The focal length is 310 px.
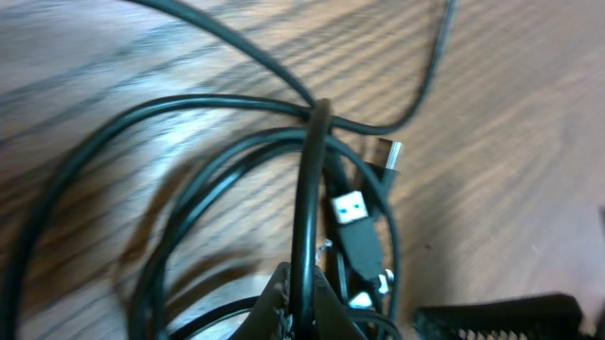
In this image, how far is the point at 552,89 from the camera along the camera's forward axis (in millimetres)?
274

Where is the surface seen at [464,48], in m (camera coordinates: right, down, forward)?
(0.102, -0.078, 0.193)

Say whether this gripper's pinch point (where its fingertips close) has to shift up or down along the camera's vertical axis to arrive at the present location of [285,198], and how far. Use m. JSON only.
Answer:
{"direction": "up", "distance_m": 0.022}

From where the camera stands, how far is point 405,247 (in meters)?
0.178

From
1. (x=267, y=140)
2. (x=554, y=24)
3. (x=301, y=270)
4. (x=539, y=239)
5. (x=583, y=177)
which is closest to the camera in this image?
(x=301, y=270)

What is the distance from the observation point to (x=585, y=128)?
333mm

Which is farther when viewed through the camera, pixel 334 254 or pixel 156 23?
pixel 334 254

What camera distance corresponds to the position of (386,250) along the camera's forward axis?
6.65 inches

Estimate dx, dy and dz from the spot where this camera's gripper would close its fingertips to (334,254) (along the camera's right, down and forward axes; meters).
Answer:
(0.016, 0.007, 0.052)

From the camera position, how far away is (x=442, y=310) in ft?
0.579

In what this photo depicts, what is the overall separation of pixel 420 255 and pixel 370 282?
0.056 metres

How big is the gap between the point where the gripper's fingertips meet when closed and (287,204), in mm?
41

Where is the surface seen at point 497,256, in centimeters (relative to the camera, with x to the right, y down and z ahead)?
(15.6, 6.9, 24.4)

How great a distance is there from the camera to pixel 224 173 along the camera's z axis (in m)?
0.112

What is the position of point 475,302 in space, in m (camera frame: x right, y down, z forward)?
(0.131, 0.100, 0.231)

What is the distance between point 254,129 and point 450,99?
133 mm

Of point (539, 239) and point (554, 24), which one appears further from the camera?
point (539, 239)

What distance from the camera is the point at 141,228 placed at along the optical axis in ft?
0.331

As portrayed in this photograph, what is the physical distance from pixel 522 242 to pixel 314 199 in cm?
27.3

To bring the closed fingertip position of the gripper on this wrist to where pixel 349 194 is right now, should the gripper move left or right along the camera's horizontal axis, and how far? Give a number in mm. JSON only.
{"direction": "right", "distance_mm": 22}

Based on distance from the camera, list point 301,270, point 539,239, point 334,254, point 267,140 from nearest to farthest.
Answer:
1. point 301,270
2. point 267,140
3. point 334,254
4. point 539,239

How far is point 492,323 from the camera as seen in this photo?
0.164 m

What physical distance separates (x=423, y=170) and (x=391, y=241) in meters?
0.047

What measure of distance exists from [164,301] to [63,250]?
3.5 centimetres

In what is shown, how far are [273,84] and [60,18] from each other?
6.8cm

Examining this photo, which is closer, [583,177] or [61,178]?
[61,178]

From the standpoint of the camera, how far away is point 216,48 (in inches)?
4.28
